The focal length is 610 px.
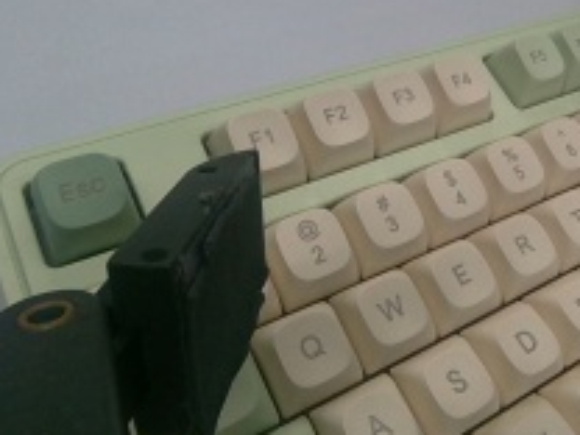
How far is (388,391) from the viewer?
118 mm

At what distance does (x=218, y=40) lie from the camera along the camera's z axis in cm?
20.3

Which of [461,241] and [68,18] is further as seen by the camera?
[68,18]

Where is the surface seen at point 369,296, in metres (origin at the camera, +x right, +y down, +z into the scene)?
(0.017, 0.016, 0.126)

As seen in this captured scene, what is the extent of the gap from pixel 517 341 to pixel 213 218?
0.253 feet

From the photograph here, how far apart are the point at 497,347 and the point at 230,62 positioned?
0.125 m

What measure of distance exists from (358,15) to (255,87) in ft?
0.177

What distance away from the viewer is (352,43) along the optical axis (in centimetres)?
21.1

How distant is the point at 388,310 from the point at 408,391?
1.6cm

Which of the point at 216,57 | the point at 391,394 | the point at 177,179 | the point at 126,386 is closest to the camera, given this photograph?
the point at 126,386

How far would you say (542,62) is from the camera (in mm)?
160

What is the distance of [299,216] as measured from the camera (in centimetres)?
12.9

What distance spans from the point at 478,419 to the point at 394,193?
0.166ft

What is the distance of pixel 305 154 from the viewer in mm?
141

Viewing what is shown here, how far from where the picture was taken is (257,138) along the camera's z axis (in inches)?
5.33

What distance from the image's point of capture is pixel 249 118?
13.6 cm

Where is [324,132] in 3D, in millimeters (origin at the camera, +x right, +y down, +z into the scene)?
(8, -20, 138)

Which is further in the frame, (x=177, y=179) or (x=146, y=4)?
(x=146, y=4)

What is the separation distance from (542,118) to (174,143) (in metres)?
0.099

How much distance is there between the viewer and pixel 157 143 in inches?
5.59

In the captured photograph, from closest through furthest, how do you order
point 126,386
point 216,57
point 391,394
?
point 126,386 < point 391,394 < point 216,57

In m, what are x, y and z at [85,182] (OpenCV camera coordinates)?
(-0.039, -0.007, 0.125)

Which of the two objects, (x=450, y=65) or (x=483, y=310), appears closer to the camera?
(x=483, y=310)
